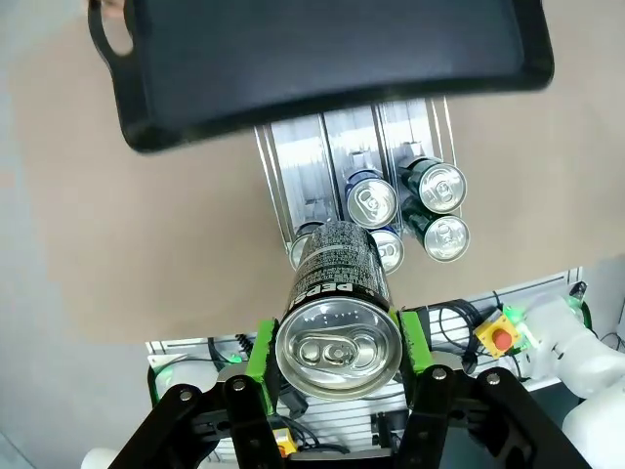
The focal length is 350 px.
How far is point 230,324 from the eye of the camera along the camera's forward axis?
1.864ft

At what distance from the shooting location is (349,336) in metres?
0.125

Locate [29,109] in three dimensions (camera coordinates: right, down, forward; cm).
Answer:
(-52.1, -23.8, 47.2)

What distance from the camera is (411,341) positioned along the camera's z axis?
0.398 feet

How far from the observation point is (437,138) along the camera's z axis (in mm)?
463

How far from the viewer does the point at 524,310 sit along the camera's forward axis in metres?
0.680

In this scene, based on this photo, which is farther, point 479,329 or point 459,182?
point 479,329

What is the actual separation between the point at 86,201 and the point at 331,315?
1.838 ft

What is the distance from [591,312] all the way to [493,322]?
1.513 m

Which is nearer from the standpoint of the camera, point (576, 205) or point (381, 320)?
point (381, 320)

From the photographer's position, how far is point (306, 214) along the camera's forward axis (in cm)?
49.8

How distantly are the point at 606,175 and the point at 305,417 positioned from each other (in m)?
0.833

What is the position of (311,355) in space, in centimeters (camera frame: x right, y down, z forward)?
(0.0, 4.4, 12.8)

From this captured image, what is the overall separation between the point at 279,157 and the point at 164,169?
0.587ft

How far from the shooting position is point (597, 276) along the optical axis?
1458 millimetres

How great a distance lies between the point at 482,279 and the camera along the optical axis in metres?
0.523

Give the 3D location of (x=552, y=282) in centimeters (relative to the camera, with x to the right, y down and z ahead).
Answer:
(54.5, 10.0, 67.0)

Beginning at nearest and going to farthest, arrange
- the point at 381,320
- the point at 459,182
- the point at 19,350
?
the point at 381,320 → the point at 459,182 → the point at 19,350

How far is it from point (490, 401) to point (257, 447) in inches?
2.66

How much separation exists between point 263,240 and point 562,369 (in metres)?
0.606

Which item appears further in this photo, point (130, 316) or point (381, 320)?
point (130, 316)

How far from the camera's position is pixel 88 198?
1.694 ft

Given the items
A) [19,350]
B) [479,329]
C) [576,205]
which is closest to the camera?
[576,205]
